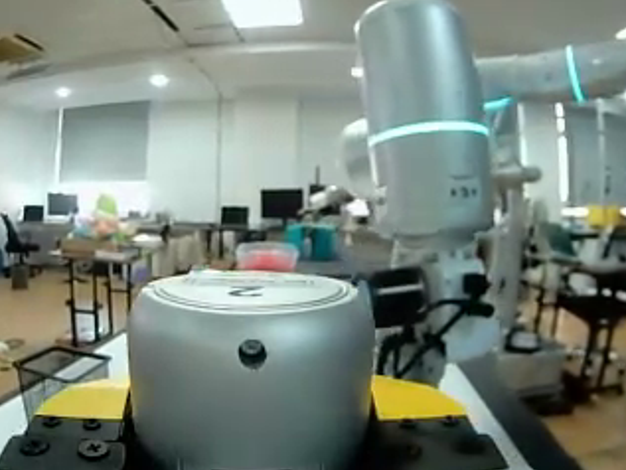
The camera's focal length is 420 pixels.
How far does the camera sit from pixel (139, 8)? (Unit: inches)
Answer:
111.3 in or so.
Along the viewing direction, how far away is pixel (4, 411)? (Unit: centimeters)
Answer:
Looks like 36.7 cm.
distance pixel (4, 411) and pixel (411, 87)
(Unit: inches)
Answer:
Roughly 21.5 in.
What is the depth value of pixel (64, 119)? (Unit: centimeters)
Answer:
About 484.2 cm from the camera.
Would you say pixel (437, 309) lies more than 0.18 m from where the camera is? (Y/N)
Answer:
Y
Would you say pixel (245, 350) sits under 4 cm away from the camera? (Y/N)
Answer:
N
